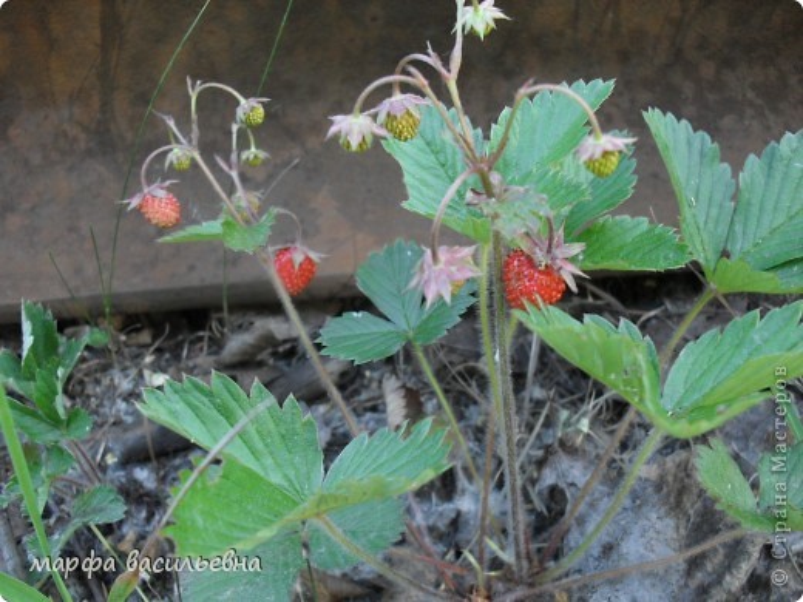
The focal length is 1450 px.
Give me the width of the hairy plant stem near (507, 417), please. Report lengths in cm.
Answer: 0.3 centimetres
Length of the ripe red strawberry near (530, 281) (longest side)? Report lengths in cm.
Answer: 1.3 centimetres
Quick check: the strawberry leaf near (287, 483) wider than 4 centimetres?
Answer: Yep
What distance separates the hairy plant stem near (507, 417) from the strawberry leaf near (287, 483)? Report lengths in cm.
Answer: 5.0 centimetres
